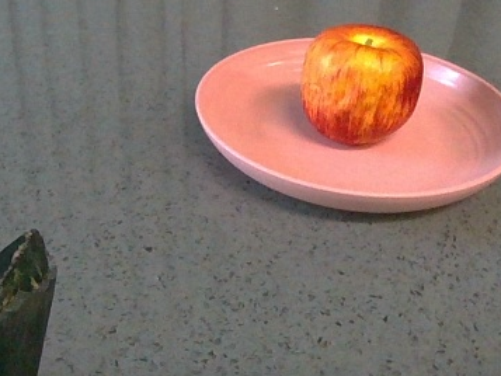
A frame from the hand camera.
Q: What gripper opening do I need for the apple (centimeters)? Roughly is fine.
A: Roughly 6cm
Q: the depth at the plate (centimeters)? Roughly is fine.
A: Roughly 32cm
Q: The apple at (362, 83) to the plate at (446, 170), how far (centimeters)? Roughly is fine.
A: Roughly 7cm
